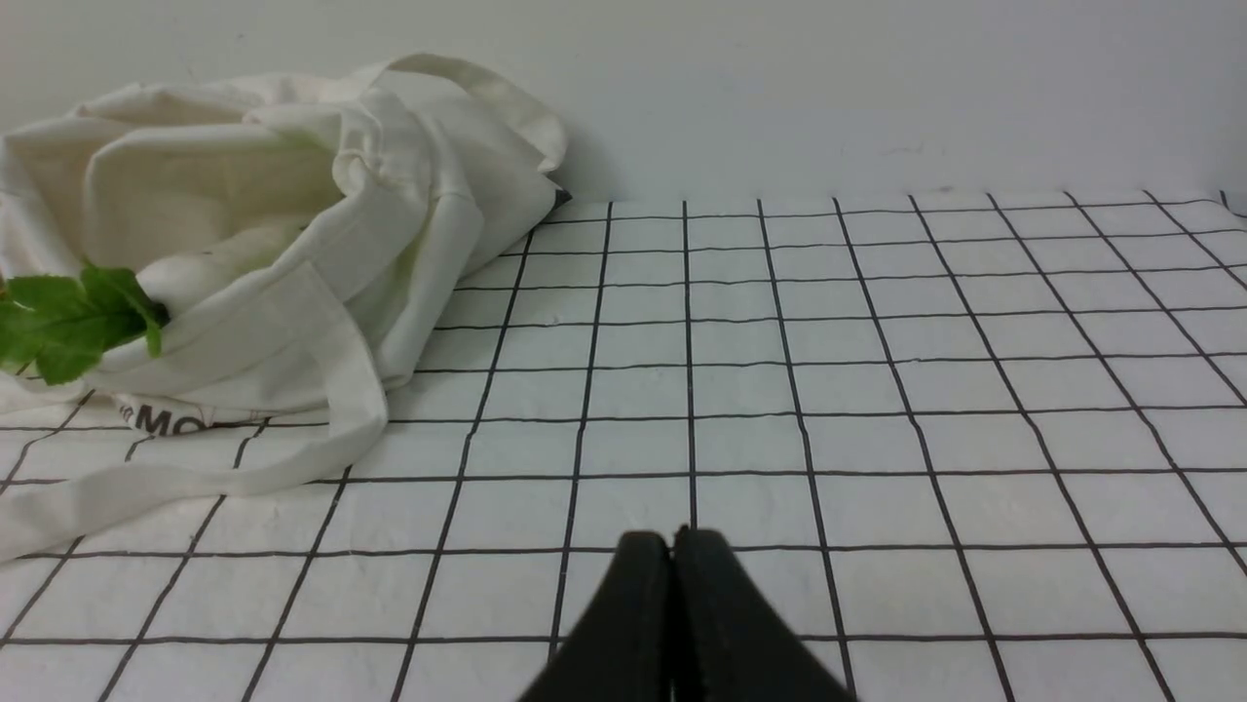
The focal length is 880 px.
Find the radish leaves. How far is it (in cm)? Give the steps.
Location: (67, 316)
Opposite edges: (72, 277), (89, 369)
Size in the image = sqrt((89 - 72)^2 + (369 - 277)^2) = 94 px
Real size ≈ 4.1 cm
Depth = focal length * real size / size in the image = 880 * 4.1 / 94 = 38.4 cm
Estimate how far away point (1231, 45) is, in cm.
53.3
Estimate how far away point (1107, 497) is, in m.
0.36
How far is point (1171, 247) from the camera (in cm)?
53.0
